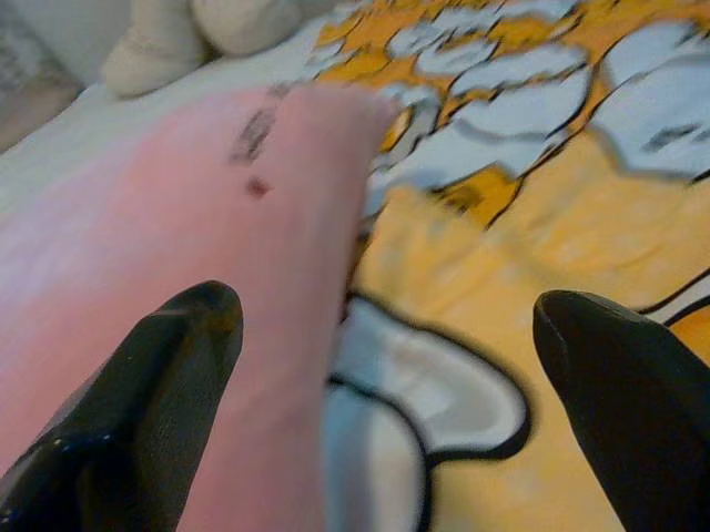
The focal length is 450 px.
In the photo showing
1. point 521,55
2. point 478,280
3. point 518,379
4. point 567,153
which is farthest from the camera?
point 521,55

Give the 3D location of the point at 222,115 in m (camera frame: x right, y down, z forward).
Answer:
(-0.070, -0.079, 0.241)

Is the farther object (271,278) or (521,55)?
(521,55)

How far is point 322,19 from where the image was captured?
39.06 inches

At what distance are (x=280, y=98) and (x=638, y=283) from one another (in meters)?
0.214

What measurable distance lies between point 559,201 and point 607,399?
0.795ft

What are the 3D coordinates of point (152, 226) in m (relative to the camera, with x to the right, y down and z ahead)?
(-0.080, -0.015, 0.180)

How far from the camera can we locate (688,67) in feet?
1.189

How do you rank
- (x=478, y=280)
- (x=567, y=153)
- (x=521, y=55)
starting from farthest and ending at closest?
1. (x=521, y=55)
2. (x=567, y=153)
3. (x=478, y=280)

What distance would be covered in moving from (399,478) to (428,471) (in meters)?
0.011

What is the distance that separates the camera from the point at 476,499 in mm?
144

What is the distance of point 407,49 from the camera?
25.16 inches

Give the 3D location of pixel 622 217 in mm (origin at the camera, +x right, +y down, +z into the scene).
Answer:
(157, -27, 264)

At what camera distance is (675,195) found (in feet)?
0.866

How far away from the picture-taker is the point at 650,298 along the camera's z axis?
8.58 inches

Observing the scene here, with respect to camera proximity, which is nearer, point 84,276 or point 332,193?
point 84,276

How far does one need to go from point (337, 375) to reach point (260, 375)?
5.0 centimetres

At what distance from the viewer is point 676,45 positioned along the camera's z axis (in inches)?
15.63

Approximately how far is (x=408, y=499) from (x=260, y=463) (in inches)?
2.10

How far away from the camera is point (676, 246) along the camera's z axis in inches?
9.30

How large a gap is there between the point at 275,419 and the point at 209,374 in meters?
0.070

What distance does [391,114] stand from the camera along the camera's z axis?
0.332m

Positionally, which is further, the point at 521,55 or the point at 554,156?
the point at 521,55
